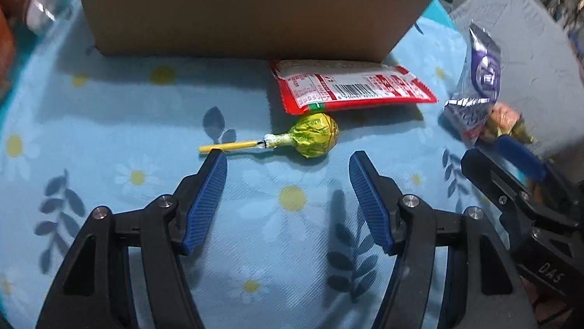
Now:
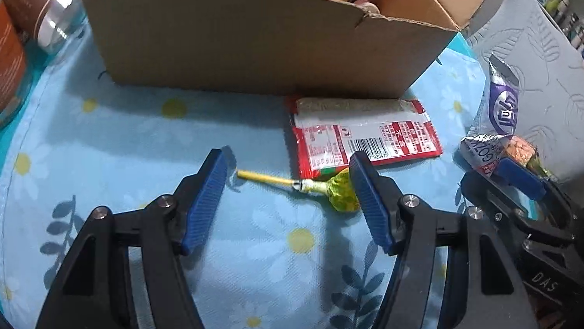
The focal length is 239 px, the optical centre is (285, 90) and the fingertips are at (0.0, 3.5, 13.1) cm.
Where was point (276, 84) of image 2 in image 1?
[261, 47]
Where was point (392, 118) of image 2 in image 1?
[376, 72]
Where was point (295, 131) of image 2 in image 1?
[279, 81]
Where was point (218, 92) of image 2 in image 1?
[205, 57]
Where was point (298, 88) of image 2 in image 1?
[281, 48]
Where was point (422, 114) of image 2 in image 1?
[407, 74]
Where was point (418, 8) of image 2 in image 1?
out of view
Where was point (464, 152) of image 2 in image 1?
[448, 116]
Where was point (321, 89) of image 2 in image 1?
[303, 48]
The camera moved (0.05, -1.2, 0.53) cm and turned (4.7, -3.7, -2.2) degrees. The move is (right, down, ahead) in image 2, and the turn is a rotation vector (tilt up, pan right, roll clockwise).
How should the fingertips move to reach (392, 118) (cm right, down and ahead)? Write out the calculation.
In image 1: (376, 72)
Lens distortion: too large to triangulate
Estimated depth: about 16.8 cm
Right of the camera: about 8.2 cm
Down from the camera: about 2.1 cm
From the fingertips = (right, down, depth) - fingertips = (8.2, 2.1, 16.8) - (0.0, 3.5, 13.1) = (8.2, -1.4, 3.7) cm
Between the fingers? no
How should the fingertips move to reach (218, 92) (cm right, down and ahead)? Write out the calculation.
In image 1: (205, 57)
Lens distortion: too large to triangulate
Estimated depth: about 15.3 cm
Right of the camera = (x - centre x) * depth / focal length = (218 - 285) * 15.3 / 239 = -4.3 cm
Down from the camera = (y - centre y) * depth / focal length = (92 - 90) * 15.3 / 239 = 0.1 cm
From the fingertips = (right, down, depth) - fingertips = (-4.3, 0.1, 15.3) - (0.0, 3.5, 13.1) = (-4.3, -3.4, 2.2) cm
Between the fingers? no
